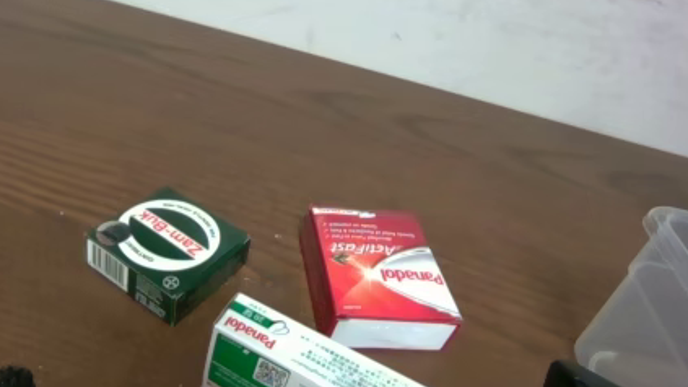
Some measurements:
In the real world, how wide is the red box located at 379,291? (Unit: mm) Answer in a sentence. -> Measured across, the red box located at 379,291 comes to 77 millimetres.
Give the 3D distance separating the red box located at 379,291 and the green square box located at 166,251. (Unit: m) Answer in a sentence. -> From the red box located at 379,291 to the green square box located at 166,251 it is 0.115 metres.
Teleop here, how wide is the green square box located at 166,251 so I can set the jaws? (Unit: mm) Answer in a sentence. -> A gripper closing on the green square box located at 166,251 needs an opening of about 65 millimetres.
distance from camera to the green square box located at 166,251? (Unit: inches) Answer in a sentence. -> Along the camera's viewing axis, the green square box located at 166,251 is 11.0 inches out.
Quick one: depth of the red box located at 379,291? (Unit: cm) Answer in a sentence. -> The distance from the camera to the red box located at 379,291 is 28.2 centimetres.
